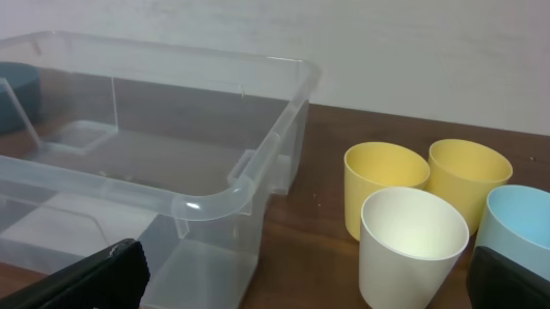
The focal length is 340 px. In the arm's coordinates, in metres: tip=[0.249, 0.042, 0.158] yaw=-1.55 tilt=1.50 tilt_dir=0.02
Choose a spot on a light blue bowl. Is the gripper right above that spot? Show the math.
Light blue bowl: pixel (537, 228)
Where the gripper would land: below the image
Error right in the image ≈ 0.195 m
Error up in the image ≈ 0.146 m
Image right, in the arm's axes = (cos(yaw), sin(yaw)) = (cos(-1.55), sin(-1.55)) = (0.021, -1.000)
Image up, in the arm's axes = (-sin(yaw), cos(yaw)) = (1.000, 0.021)
Move = error right × image right + error up × image up = 0.195 × (0.021, -1.000) + 0.146 × (1.000, 0.021) = (0.150, -0.192) m
Target = tip + move = (0.249, 0.042) + (0.150, -0.192) = (0.399, -0.150) m
Distance to move = √(0.150² + (-0.192)²) = 0.244 m
Lined up (within 0.02 m)? 0.244 ≥ 0.02, so no
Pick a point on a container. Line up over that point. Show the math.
Container: pixel (152, 156)
Where the gripper would land: below the image
Error right in the image ≈ -0.195 m
Error up in the image ≈ 0.309 m
Image right, in the arm's axes = (cos(yaw), sin(yaw)) = (cos(-1.55), sin(-1.55)) = (0.021, -1.000)
Image up, in the arm's axes = (-sin(yaw), cos(yaw)) = (1.000, 0.021)
Move = error right × image right + error up × image up = -0.195 × (0.021, -1.000) + 0.309 × (1.000, 0.021) = (0.305, 0.201) m
Target = tip + move = (0.249, 0.042) + (0.305, 0.201) = (0.554, 0.243) m
Distance to move = √(0.305² + 0.201²) = 0.365 m
Already lined up (within 0.02 m)? 0.365 ≥ 0.02, so no
